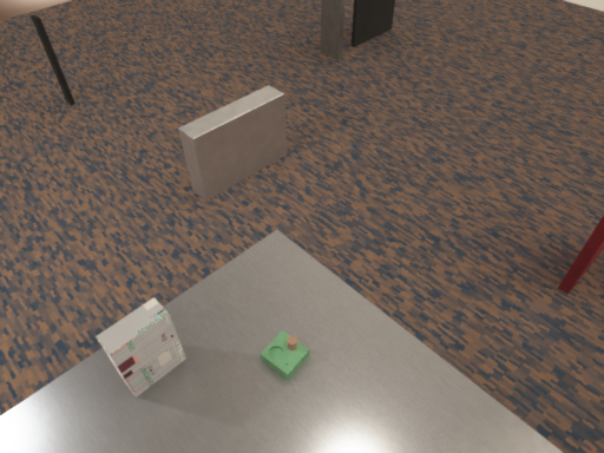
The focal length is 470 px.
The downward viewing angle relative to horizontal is 46 degrees.
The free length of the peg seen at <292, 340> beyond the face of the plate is 2.8 cm.
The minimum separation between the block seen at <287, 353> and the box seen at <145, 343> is 18.1 cm.
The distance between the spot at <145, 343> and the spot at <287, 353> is 32.4 cm.
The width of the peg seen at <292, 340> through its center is 2.4 cm.
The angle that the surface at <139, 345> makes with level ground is 90 degrees.
